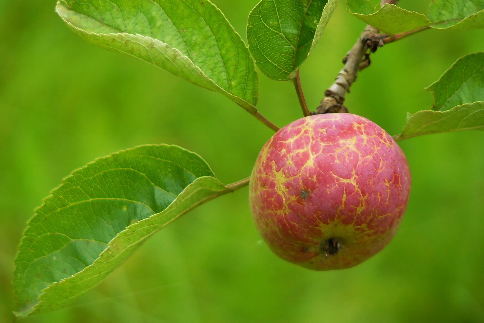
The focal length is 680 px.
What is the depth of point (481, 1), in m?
0.264
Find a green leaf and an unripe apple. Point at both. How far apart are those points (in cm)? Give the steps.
Green leaf: at (104, 220), depth ≈ 27.2 cm
Unripe apple: at (329, 190), depth ≈ 23.2 cm
Gap in the image plane ≈ 8.6 cm
Depth gap = 27.2 - 23.2 = 4.0 cm
Straight-line distance = √(gap in the image plane² + depth gap²) = √(8.6² + 4.0²) = 9.5 cm
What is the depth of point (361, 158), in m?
0.235
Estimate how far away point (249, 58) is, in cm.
26.8
